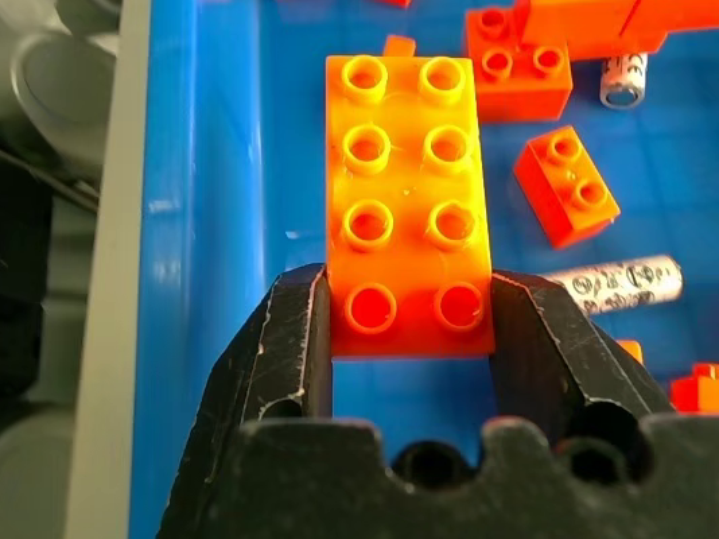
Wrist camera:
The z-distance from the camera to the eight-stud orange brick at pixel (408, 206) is 3.9 in.
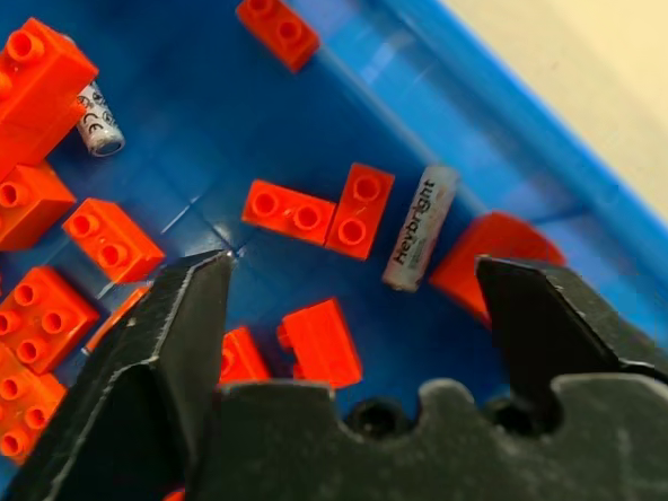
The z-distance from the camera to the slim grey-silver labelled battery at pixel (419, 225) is 6.4 in.
